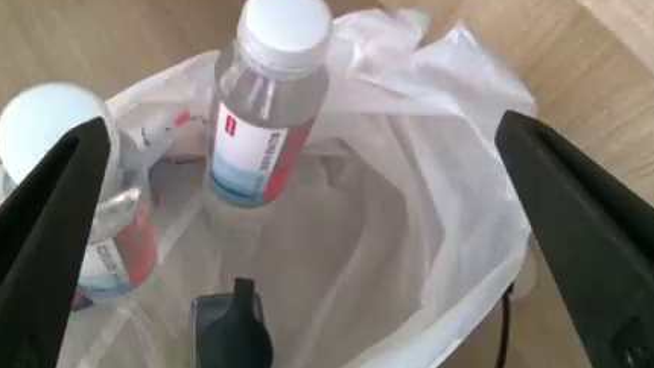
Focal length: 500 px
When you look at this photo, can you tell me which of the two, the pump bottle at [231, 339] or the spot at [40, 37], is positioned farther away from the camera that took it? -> The spot at [40, 37] is the farther one.
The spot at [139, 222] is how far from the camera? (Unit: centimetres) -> Roughly 21.7 centimetres.
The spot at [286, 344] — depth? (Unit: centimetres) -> 33.9 centimetres, roughly.
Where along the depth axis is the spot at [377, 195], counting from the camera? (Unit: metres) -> Close to 0.395 metres.
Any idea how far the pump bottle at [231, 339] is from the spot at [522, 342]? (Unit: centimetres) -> Approximately 25.8 centimetres.
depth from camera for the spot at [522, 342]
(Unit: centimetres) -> The spot at [522, 342] sits about 38.1 centimetres away.
